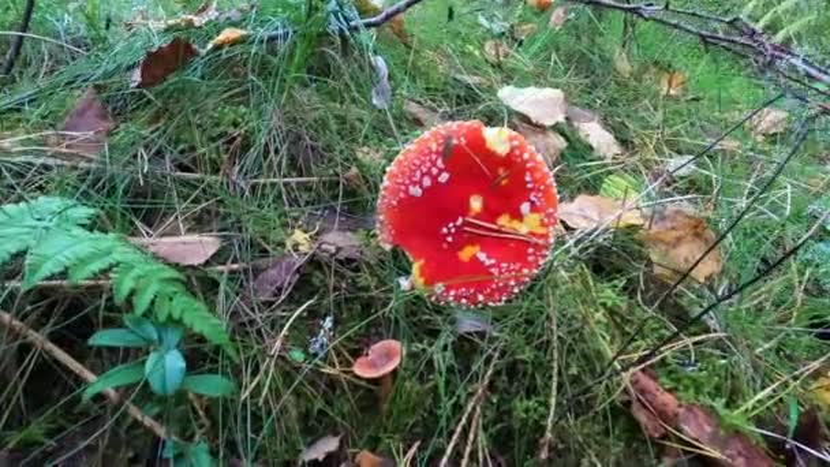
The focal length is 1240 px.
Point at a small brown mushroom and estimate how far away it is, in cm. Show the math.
Location: (380, 365)
Edge pixels: (381, 406), (387, 339)
Size in pixels = sqrt((387 - 381)^2 + (406 - 339)^2) = 67 px
Physical size ≈ 3.9 cm
Distance = focal length * physical size / size in pixels = 1240 * 3.9 / 67 = 72.2 cm
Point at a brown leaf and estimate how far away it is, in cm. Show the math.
Location: (598, 213)
Edge pixels: (559, 210), (642, 216)
Size in pixels = sqrt((642 - 559)^2 + (216 - 210)^2) = 83 px
Physical size ≈ 5.6 cm
Distance = focal length * physical size / size in pixels = 1240 * 5.6 / 83 = 83.7 cm
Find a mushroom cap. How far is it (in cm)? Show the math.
Location: (470, 212)
Edge pixels: (436, 127), (504, 301)
Size in pixels = sqrt((504 - 436)^2 + (301 - 127)^2) = 187 px
Physical size ≈ 11.7 cm
Distance = focal length * physical size / size in pixels = 1240 * 11.7 / 187 = 77.6 cm
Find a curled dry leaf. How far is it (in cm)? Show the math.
Location: (182, 247)
Edge pixels: (130, 241), (217, 250)
Size in pixels = sqrt((217 - 130)^2 + (250 - 241)^2) = 87 px
Physical size ≈ 5.3 cm
Distance = focal length * physical size / size in pixels = 1240 * 5.3 / 87 = 75.5 cm
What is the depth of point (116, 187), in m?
0.79
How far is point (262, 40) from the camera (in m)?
0.90
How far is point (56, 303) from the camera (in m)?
0.73
